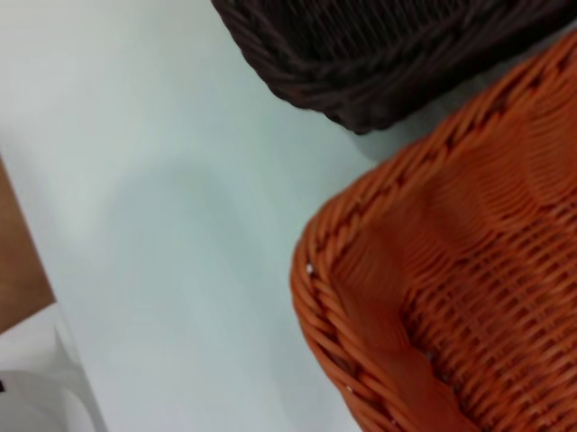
**Along the viewing direction, how far away is pixel 205,109, in mm?**
307 mm

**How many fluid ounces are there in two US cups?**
There are 16 US fluid ounces in two US cups.

**From the camera's point of view, is the orange basket at pixel 451,297 more than 100 mm away? Write 1 for yes and 0 for no.**
1

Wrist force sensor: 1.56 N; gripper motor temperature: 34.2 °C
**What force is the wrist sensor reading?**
The wrist sensor is reading a force of 1.56 N.

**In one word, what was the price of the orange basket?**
Unknown

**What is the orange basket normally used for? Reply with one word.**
Storage

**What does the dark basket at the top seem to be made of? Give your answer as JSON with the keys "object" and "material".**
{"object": "dark basket", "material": "woven wicker or wicker-like plastic"}

